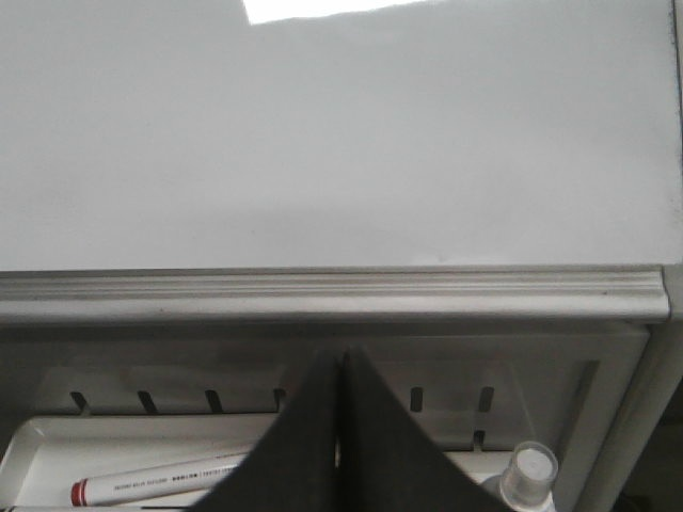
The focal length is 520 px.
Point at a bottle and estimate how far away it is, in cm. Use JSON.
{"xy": [528, 474], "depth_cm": 23.2}
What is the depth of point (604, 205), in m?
0.204
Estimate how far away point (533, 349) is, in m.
0.223
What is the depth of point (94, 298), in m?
0.214
